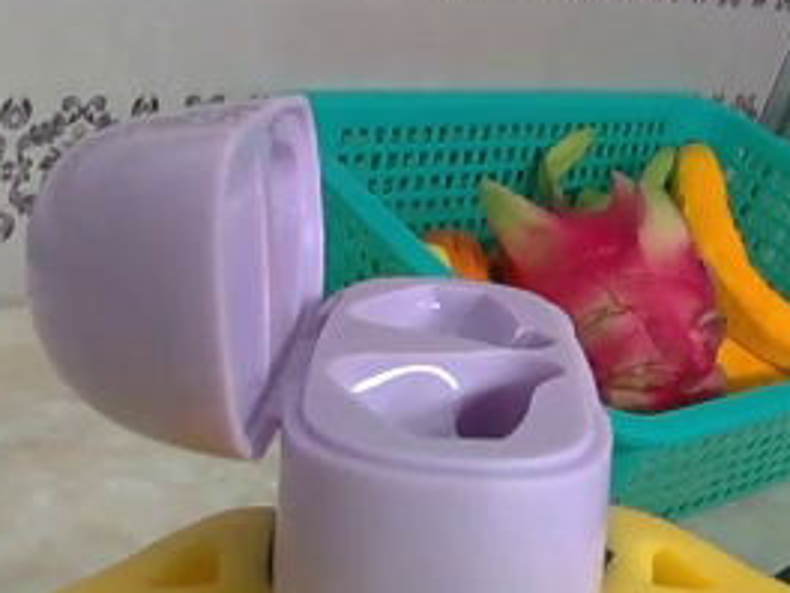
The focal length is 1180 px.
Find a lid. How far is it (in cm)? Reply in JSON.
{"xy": [178, 238], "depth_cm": 7.8}
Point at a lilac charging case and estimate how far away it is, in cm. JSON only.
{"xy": [429, 402], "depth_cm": 7.9}
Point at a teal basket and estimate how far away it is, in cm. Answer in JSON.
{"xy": [402, 154], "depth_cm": 62.0}
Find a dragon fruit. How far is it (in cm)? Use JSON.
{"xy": [614, 265], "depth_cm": 53.9}
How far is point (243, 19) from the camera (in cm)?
54.2
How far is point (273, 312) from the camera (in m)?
0.087
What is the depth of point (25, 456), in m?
0.455
